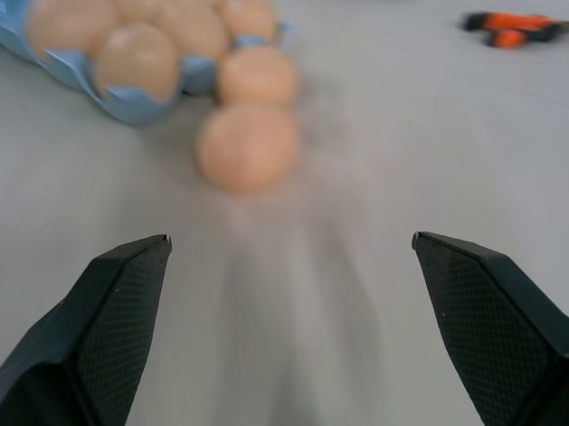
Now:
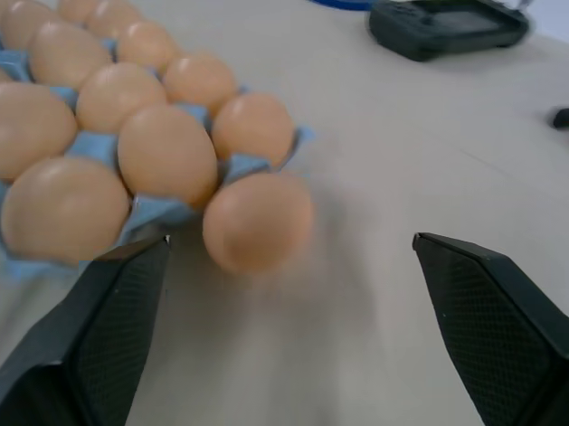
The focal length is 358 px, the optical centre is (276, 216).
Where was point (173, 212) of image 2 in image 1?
[188, 65]
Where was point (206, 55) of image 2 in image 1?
out of view
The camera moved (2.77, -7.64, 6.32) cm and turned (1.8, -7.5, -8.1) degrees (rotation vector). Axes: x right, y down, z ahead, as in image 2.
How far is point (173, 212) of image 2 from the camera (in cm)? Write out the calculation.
Match in image 1: (188, 65)
Lens distortion: small
Corrected for the turn = (188, 65) rotated by (-1.8, 7.5, 8.1) degrees = (258, 74)
Shift in y = 74 - 212 = -138 px
Pixels from centre = 74 - 216 = -142 px
Depth = (focal length · move down - pixels from centre · move ahead) / shift = (358 · (-7.64) - (-142) · 6.32) / (-138) = (-2735.12 - (-897.44)) / (-138) = -1837.68 / (-138) = 13.3 cm
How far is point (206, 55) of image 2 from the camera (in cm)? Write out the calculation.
Match in image 1: out of view, so can't triangulate
Depth ≈ 17.8 cm
